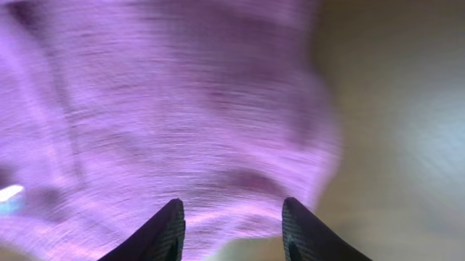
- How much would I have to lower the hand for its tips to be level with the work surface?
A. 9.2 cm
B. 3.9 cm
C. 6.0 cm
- C
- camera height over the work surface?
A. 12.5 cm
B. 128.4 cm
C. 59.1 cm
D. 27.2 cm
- A
